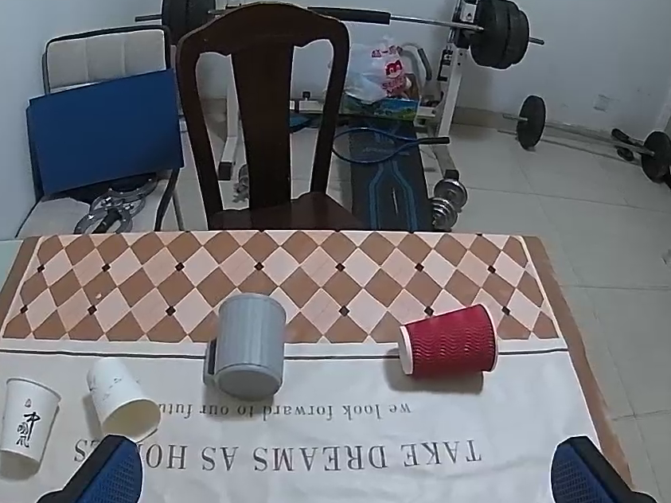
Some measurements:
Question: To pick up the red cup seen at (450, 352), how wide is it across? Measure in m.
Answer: approx. 0.079 metres

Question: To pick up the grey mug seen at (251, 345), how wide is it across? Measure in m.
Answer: approx. 0.085 metres

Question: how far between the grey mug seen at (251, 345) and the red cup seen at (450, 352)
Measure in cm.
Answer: approx. 23.9 centimetres

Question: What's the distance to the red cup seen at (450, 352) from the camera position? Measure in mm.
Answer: approx. 590 millimetres

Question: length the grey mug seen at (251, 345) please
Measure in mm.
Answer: approx. 129 millimetres

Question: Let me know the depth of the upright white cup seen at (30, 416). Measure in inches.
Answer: approx. 18.7 inches

